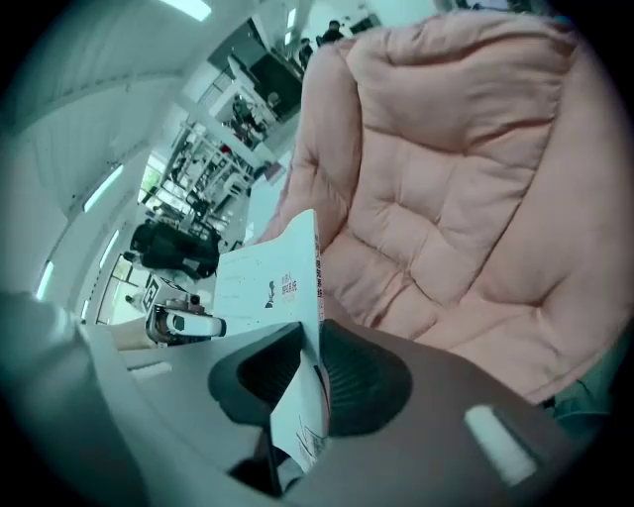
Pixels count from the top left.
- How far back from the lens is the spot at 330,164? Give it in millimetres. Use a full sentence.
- In camera coordinates, the spot at 330,164 has a depth of 341 millimetres.
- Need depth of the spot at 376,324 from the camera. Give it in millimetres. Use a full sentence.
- The spot at 376,324 sits 347 millimetres from the camera.
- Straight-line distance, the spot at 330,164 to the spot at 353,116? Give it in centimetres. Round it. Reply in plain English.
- Straight-line distance, the spot at 330,164 to the spot at 353,116: 12 centimetres.
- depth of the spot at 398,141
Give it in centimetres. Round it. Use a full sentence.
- The distance between the lens and the spot at 398,141 is 22 centimetres.
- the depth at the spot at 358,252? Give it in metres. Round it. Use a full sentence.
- Seen from the camera, the spot at 358,252 lies at a depth of 0.41 metres.
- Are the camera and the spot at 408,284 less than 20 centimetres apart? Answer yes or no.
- no
